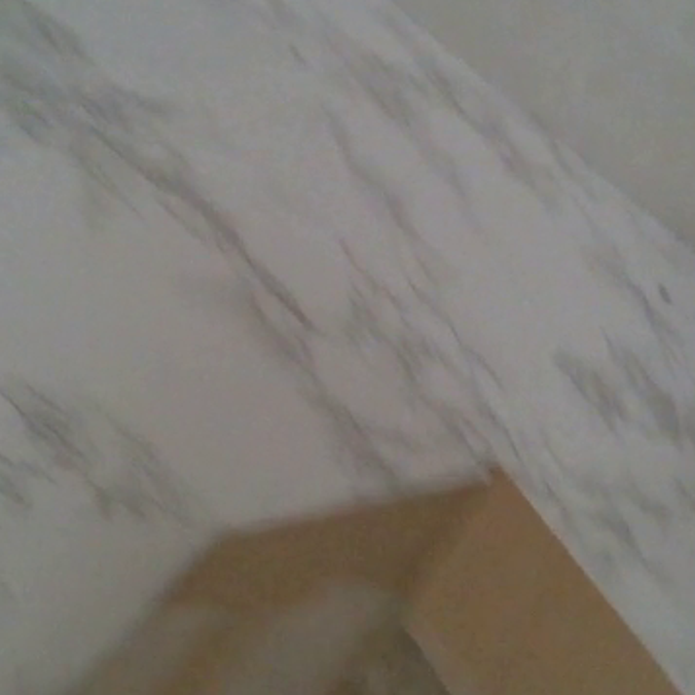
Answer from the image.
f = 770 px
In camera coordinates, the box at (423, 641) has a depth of 6.2 inches.
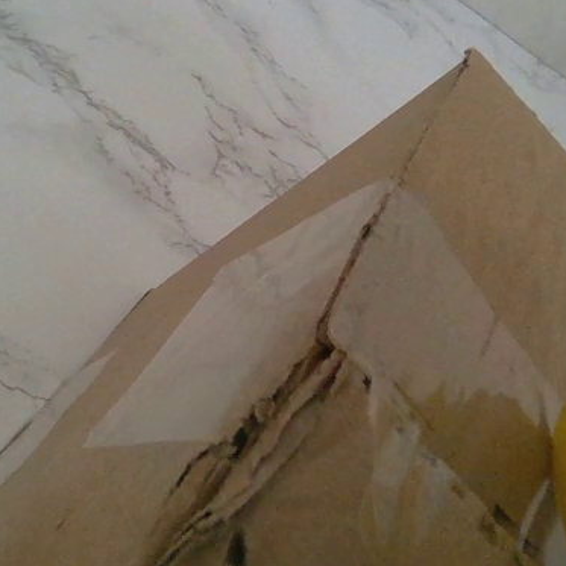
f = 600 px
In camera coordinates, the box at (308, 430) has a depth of 2.7 inches.
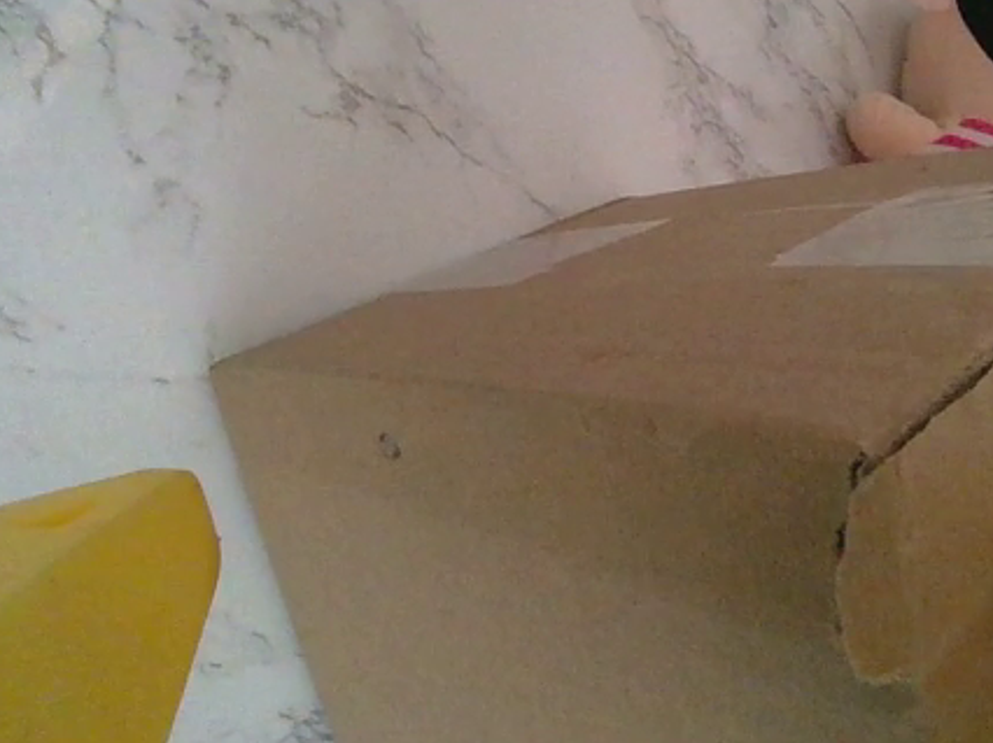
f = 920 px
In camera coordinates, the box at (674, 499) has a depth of 4.0 inches.
